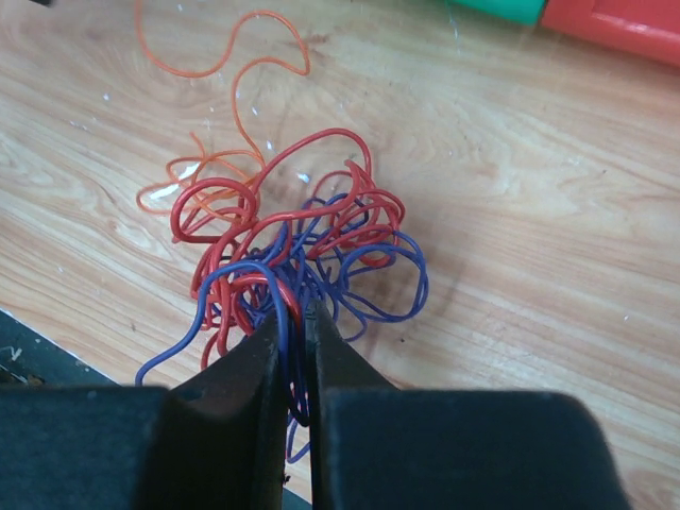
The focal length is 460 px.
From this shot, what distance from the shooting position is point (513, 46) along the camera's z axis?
0.211 m

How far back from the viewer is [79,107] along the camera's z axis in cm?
26.2

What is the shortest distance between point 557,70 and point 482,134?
42 millimetres

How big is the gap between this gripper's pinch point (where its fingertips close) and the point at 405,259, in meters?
0.076

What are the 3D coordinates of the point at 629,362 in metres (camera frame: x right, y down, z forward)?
(0.116, 0.043, 0.187)

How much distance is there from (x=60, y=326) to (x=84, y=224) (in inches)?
2.31

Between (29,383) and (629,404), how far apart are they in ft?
1.037

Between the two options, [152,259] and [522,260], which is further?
[152,259]

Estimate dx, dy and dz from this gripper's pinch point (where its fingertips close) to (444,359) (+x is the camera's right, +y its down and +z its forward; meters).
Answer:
(0.058, 0.027, 0.053)

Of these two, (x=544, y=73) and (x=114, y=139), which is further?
(x=114, y=139)

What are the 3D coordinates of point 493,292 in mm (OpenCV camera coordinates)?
(66, 16, 201)

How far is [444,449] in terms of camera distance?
31 millimetres

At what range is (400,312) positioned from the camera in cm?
20.8

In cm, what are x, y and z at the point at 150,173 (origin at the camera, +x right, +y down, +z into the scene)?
(-10.4, -4.5, 24.6)

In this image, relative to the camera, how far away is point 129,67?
257 mm

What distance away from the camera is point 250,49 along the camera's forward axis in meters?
0.241

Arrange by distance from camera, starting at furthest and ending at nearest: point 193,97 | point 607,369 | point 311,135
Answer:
point 193,97, point 311,135, point 607,369

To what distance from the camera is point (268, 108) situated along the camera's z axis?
0.769ft

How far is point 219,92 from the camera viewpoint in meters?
0.242

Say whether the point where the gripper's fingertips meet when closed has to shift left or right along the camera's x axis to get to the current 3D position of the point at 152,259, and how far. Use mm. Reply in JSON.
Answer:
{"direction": "left", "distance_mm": 88}

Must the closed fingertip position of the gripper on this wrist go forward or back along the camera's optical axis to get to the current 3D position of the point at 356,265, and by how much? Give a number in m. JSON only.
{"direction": "forward", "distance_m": 0.065}

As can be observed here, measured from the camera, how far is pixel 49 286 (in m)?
0.253

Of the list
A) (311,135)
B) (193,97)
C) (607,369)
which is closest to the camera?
(607,369)

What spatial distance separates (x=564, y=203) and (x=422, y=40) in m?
0.101

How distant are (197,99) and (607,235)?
0.690 feet

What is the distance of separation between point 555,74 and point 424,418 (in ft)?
0.705

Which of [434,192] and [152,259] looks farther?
[152,259]
